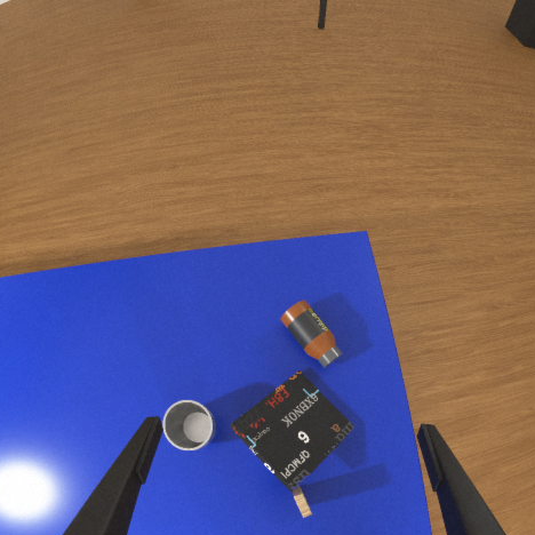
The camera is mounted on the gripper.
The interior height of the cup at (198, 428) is 5.8 centimetres.
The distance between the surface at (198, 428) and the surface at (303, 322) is 19.4 centimetres.
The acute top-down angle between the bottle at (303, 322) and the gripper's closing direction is 51 deg.
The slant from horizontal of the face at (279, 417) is 25 deg.
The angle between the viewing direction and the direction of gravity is 26 deg.
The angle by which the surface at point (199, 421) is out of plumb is 90 deg.
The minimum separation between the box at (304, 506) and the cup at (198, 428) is 11.3 centimetres.
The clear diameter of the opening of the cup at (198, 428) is 5.4 centimetres.
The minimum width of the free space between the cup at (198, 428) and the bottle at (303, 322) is 14.3 centimetres.
